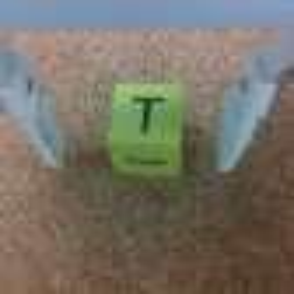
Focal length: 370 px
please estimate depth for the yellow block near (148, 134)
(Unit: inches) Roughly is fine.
7 in

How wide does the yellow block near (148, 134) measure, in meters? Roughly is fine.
0.03 m

